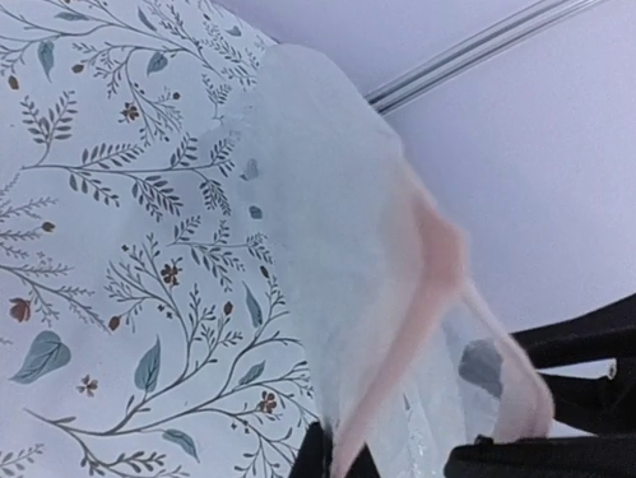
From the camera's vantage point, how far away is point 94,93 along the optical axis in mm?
246

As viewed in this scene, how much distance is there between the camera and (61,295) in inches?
7.57

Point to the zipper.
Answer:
[419,314]

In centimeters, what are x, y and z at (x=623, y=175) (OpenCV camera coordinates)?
(38.7, -7.7, 45.2)

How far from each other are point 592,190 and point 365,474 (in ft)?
1.772

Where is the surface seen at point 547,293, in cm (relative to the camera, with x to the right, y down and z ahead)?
(29.2, 7.3, 49.9)

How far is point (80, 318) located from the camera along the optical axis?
0.197 m

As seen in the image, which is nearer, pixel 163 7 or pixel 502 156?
pixel 163 7

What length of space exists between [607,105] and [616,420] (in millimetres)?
510

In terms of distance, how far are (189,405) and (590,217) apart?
49.9cm

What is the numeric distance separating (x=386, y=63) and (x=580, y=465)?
0.600m

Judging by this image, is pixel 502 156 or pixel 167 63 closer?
pixel 167 63

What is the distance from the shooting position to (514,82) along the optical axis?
1.807 ft

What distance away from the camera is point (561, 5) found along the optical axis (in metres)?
0.491

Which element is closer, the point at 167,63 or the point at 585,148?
the point at 167,63

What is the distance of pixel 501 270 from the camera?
53.9 cm

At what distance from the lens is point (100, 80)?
0.252m

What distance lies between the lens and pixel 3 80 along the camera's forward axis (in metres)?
0.192
